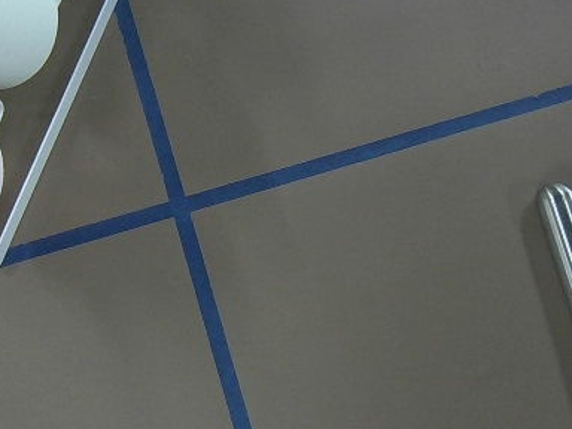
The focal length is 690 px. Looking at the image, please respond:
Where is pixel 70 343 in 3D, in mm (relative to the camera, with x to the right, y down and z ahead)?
(-126, 75, 418)

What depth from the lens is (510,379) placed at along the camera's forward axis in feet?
1.366

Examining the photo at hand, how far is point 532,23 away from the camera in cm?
43.7

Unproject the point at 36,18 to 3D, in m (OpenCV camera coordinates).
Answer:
(-0.117, -0.092, 0.333)

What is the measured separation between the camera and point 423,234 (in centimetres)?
42.5

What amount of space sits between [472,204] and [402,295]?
7.2cm

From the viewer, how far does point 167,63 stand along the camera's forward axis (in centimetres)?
43.4

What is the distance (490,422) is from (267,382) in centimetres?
13.7

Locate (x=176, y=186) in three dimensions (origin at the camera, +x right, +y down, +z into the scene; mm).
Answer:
(-66, -17, 427)

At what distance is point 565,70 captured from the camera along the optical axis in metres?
0.435

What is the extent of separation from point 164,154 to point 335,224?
0.371 ft

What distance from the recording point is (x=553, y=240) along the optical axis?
414mm

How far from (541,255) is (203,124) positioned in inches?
8.88

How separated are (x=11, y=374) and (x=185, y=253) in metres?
0.121

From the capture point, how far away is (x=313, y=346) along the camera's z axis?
1.372 ft

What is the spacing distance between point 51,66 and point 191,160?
0.337ft

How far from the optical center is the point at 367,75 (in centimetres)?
43.4

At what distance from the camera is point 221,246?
16.68 inches
